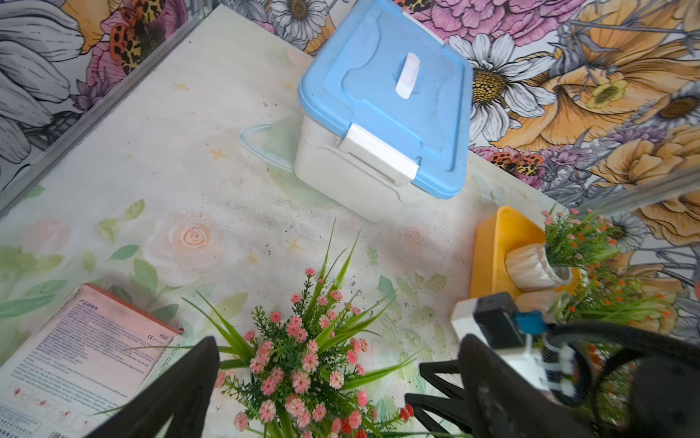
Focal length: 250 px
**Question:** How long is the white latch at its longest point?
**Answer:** 9.3cm

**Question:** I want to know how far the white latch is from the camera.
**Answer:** 28.3cm

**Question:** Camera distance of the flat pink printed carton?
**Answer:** 22.5cm

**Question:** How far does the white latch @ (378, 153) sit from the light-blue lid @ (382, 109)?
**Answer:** 6.8cm

